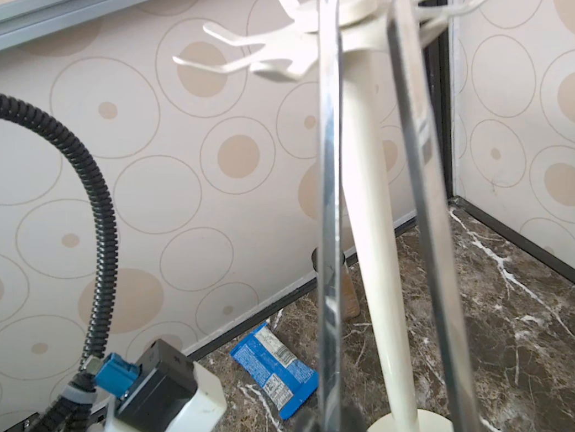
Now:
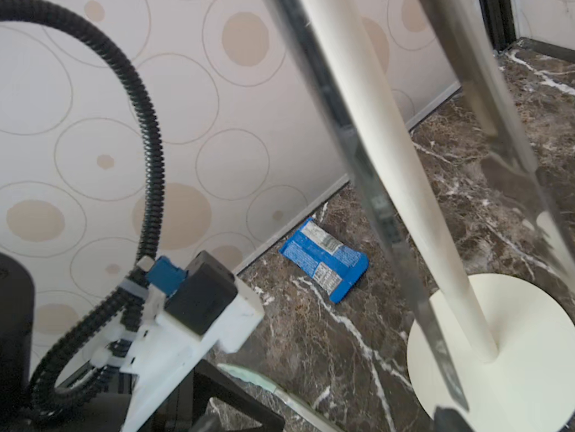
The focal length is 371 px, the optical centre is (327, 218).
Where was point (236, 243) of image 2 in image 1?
[180, 333]
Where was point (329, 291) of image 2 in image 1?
[279, 406]
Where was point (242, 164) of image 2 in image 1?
[206, 259]
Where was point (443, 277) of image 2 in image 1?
out of view
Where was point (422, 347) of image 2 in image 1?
out of view
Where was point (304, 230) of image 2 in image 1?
[258, 335]
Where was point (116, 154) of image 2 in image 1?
[84, 234]
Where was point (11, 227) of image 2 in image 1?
out of view
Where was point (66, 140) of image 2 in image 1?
[36, 215]
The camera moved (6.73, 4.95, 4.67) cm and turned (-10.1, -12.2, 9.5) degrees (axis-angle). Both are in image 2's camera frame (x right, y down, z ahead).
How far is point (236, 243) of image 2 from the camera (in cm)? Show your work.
In image 1: (180, 333)
Lens distortion: small, but non-square pixels can throw off triangulation
Depth ≈ 60.1 cm
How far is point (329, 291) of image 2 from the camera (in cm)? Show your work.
In image 1: (279, 406)
Lens distortion: small, but non-square pixels can throw off triangulation
Depth ≈ 42.9 cm
